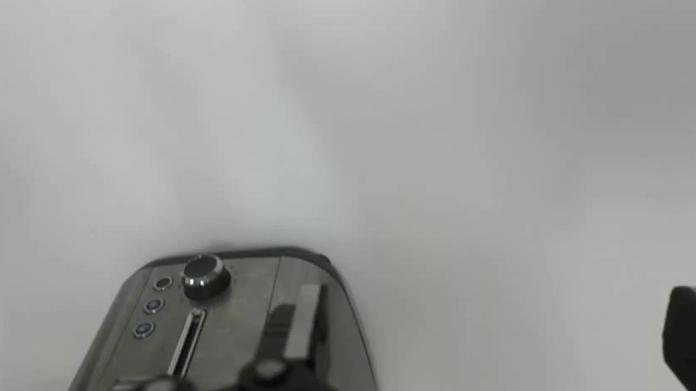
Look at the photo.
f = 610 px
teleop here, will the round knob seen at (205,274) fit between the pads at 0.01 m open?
no

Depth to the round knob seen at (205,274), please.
approximately 0.338 m

